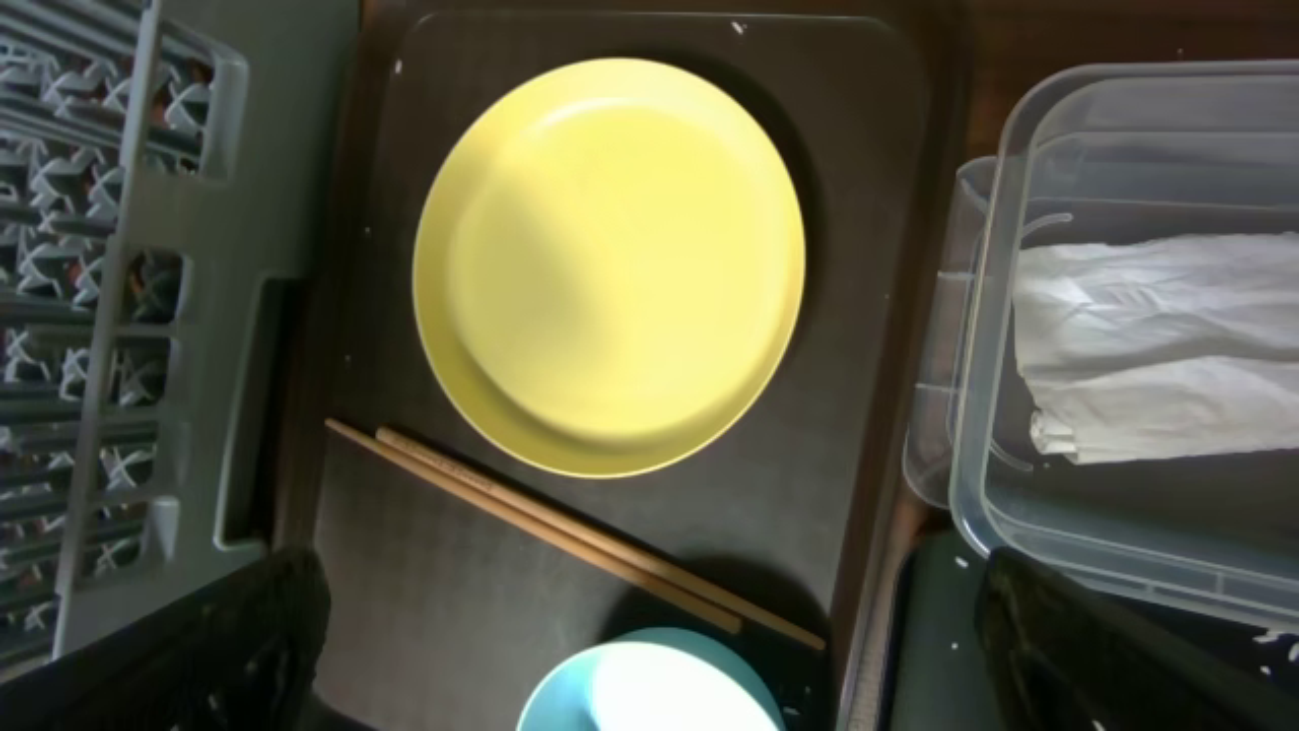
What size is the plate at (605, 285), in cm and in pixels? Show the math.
True span ≈ 18.8 cm
Opposite edges: (607, 59), (607, 476)
Span in pixels = 476 - 59 = 417 px
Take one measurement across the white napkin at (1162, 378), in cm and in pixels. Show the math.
True span ≈ 7.7 cm
Opposite edges: (1153, 242), (1168, 457)
Span in pixels = √((1168 - 1153)² + (457 - 242)²) = 216 px
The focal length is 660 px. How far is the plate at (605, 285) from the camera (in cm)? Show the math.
Distance = focal length × true span / span in pixels = 660 × 18.8 / 417 = 29.8 cm
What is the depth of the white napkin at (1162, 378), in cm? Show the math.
Distance = focal length × true span / span in pixels = 660 × 7.7 / 216 = 23.5 cm
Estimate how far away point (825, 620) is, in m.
0.28
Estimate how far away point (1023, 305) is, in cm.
24.9
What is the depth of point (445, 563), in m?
0.34
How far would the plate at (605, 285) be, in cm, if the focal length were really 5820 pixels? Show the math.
Distance = focal length × true span / span in pixels = 5820 × 18.8 / 417 = 262.4 cm
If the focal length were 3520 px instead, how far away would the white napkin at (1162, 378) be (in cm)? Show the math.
Distance = focal length × true span / span in pixels = 3520 × 7.7 / 216 = 125.5 cm
